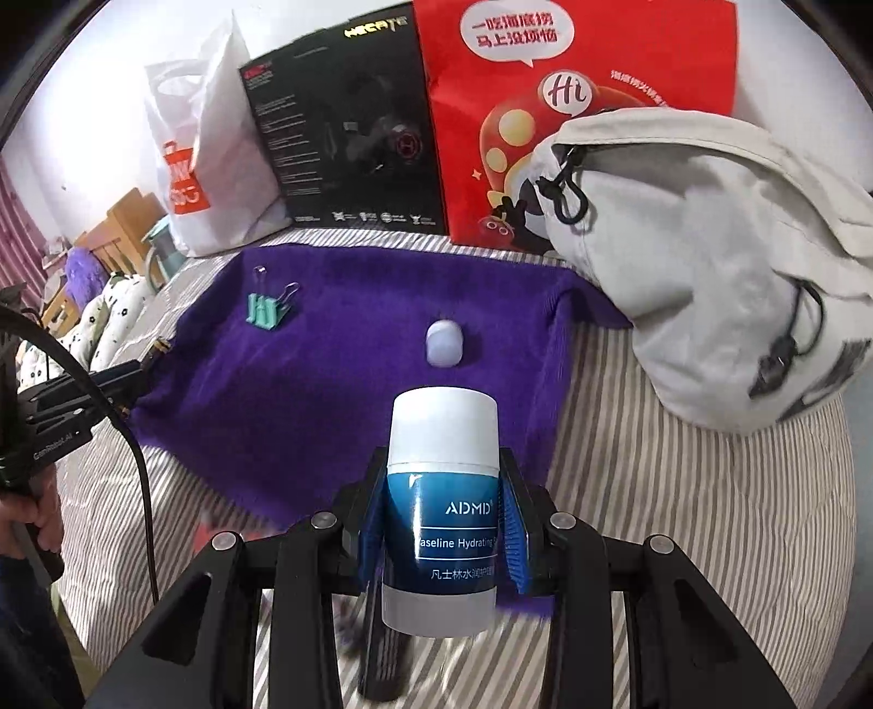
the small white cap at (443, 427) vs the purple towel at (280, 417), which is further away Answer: The purple towel
